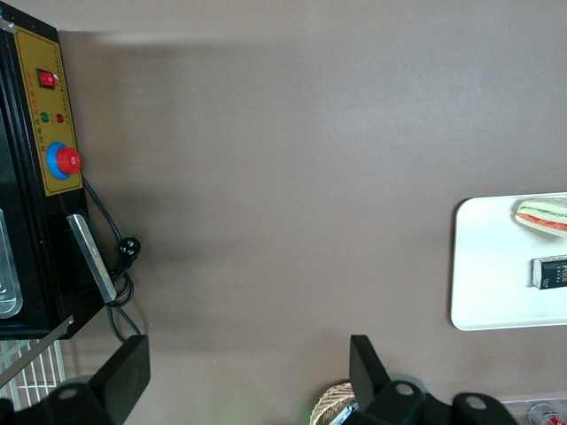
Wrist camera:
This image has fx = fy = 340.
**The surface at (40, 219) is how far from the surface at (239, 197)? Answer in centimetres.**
about 29.1 cm

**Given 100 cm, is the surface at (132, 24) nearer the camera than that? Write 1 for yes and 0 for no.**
1

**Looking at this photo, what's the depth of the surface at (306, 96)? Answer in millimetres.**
about 567 mm

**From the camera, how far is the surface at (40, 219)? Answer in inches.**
about 18.6 in

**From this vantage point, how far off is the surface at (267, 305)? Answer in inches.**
about 25.5 in

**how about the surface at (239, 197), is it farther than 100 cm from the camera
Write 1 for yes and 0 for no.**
0

